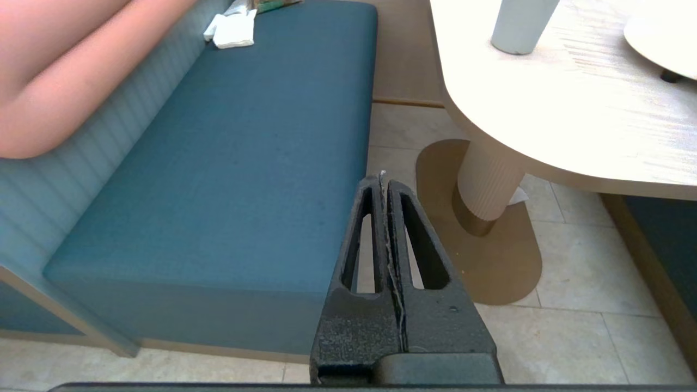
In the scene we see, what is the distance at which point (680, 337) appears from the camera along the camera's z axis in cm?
103.4

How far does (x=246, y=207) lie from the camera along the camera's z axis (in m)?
0.687

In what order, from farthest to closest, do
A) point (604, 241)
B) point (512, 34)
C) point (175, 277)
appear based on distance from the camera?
point (604, 241) > point (175, 277) > point (512, 34)

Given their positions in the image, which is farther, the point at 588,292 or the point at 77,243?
the point at 588,292

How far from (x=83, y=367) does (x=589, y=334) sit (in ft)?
4.672

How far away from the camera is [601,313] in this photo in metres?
1.099

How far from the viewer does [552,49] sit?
0.512 m

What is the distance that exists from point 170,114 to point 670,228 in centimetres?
147.1

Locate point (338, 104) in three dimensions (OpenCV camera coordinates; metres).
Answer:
(-0.027, -0.240, 0.911)

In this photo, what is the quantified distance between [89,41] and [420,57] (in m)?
1.298

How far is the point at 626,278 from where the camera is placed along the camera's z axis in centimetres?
117.2

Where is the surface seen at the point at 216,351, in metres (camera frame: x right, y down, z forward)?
(-0.344, 0.398, 0.918)

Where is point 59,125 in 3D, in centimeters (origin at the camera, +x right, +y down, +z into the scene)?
(-45.2, -11.3, 55.2)

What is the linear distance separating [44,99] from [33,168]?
11.2cm

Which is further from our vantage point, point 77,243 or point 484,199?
point 484,199

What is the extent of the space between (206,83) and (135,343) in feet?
2.340

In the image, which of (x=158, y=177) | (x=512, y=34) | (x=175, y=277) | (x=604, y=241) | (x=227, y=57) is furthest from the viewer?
(x=604, y=241)

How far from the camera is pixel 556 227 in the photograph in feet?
4.264

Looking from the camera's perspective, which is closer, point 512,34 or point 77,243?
point 512,34

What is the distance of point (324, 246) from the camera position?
63.9 centimetres

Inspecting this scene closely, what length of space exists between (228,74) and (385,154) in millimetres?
743

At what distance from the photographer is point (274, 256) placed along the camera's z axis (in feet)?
2.029

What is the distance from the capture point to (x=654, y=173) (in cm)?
34.7
